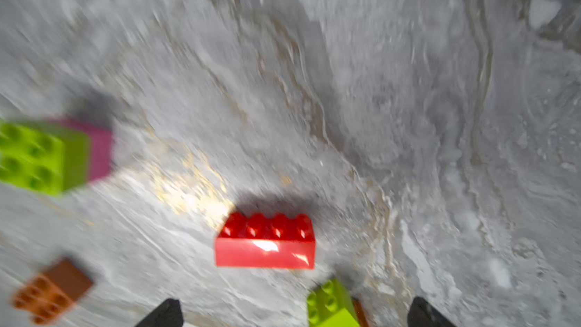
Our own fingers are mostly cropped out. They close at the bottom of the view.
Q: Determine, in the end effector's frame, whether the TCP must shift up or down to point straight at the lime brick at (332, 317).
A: In the gripper frame, the vertical direction toward the lime brick at (332, 317) is down.
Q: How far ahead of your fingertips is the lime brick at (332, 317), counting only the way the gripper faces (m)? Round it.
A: The lime brick at (332, 317) is 0.05 meters ahead.
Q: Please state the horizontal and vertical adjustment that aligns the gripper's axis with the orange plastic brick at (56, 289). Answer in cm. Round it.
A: Move the gripper 18 centimeters left and 6 centimeters down.
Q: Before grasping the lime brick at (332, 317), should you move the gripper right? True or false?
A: True
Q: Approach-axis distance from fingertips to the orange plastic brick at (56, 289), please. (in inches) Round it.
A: About 2 inches.
